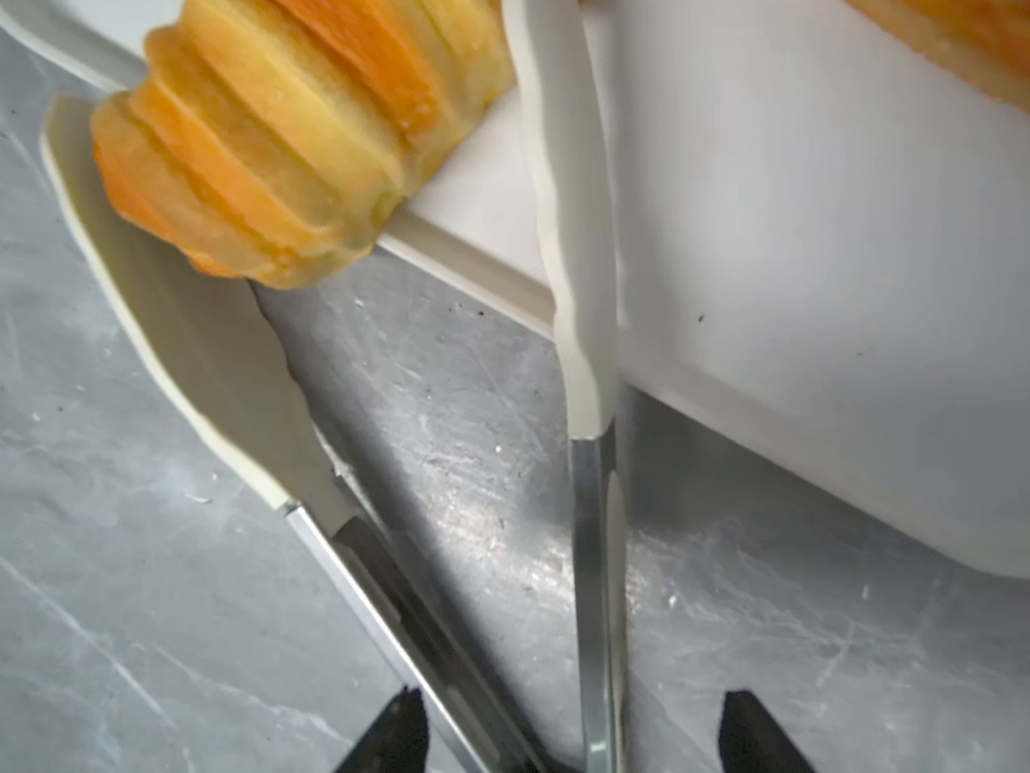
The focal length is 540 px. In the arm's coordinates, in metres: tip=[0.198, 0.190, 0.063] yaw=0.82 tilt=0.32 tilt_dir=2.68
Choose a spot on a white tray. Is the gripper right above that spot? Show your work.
White tray: pixel (977, 311)
Where the gripper would land: (577, 614)
Gap right in the picture ≈ 0.093 m
Gap up in the picture ≈ 0.066 m
Picture right, in the arm's axes = (cos(yaw), sin(yaw)) = (cos(0.82), sin(0.82)) = (0.682, 0.731)
Picture up, in the arm's axes = (-sin(yaw), cos(yaw)) = (-0.731, 0.682)
Move = gap right × picture right + gap up × picture up = 0.093 × (0.682, 0.731) + 0.066 × (-0.731, 0.682) = (0.015, 0.113) m
Target = tip + move = (0.198, 0.190) + (0.015, 0.113) = (0.213, 0.303) m
Distance to move = √(0.015² + 0.113²) = 0.114 m
Lined up (within 0.02 m)? 0.114 ≥ 0.02, so no
